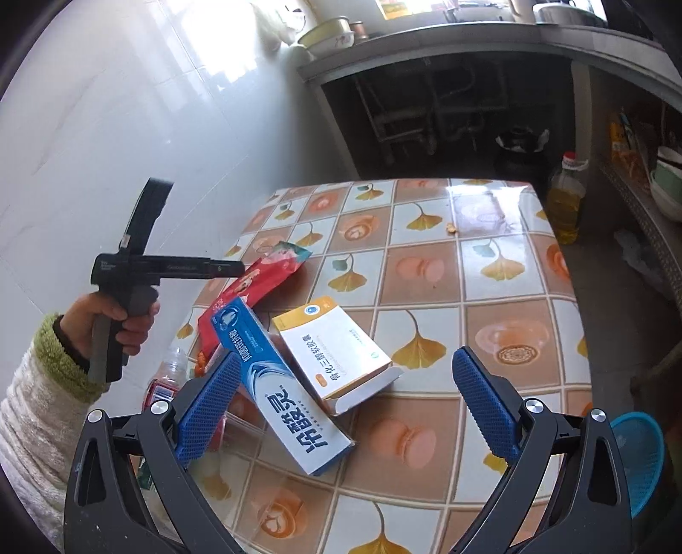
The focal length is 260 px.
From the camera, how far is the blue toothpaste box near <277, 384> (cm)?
Roughly 21 cm.
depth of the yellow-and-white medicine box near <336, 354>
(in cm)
Around 22 cm.
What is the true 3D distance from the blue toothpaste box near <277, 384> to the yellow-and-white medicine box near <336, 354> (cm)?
Roughly 6 cm.
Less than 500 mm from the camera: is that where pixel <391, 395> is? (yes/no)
yes
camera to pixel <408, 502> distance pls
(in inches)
Looks like 6 in.
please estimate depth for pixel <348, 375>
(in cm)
I'd estimate 20 cm.
